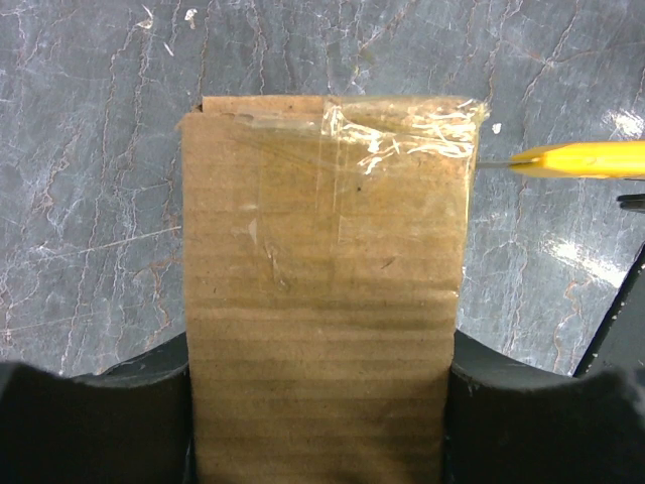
> What's the depth of the surface at <52, 85> in this frame, in centimeters?
22.0
> Could you check which is nearer to the camera, the surface at <21, 182> or the surface at <198, 129>?
surface at <198, 129>
> Quick sanity check: the surface at <46, 352> more than 40 centimeters out from the camera? Write 1 for yes and 0 for no.
0
> Estimate the distance between the camera and the surface at <484, 194>. In centimeters, please.
26.9
> Measured from the camera, is the surface at <325, 365> farther than the surface at <578, 80>? Write 1 for yes and 0 for no.
0
> Between the surface at <484, 194> and the surface at <578, 80>, how far is it, in centimeters?
10.2
